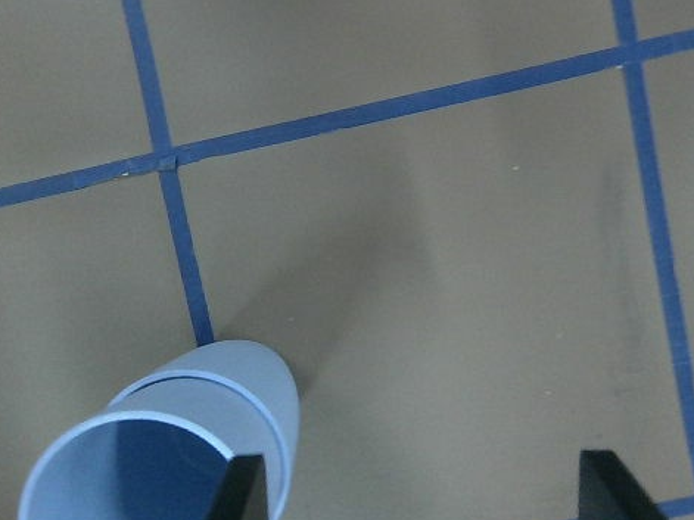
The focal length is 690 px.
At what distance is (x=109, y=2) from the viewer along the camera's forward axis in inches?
13.64

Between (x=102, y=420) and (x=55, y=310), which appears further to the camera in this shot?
(x=55, y=310)

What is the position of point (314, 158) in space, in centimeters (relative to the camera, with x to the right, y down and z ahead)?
(-1.7, -5.2, 34.9)

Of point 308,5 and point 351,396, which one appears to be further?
point 351,396

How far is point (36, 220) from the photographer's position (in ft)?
1.19

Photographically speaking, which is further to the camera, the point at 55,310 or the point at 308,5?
the point at 55,310

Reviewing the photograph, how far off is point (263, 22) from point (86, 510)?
0.23 metres

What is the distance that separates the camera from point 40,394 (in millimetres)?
374

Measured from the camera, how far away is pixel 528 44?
0.34 metres

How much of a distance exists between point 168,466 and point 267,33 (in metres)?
0.21

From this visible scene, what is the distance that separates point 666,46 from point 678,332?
14.5cm

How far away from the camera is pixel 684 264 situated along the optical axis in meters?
0.34

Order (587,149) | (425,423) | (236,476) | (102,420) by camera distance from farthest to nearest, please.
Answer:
1. (425,423)
2. (587,149)
3. (102,420)
4. (236,476)

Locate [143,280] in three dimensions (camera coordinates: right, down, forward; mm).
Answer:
(-106, 11, 363)

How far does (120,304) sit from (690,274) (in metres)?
0.29

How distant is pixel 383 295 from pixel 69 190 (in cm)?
17.2

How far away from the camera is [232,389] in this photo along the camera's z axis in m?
0.26

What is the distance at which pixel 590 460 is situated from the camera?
5.69 inches

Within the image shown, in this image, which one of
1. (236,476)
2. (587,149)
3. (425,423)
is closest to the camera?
(236,476)

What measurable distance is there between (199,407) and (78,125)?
0.19 m

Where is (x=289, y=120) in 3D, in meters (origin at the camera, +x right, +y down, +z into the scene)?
(-0.029, -0.071, 0.348)

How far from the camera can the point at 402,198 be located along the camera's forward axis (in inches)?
13.72

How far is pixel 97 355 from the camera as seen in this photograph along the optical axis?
36.9 centimetres
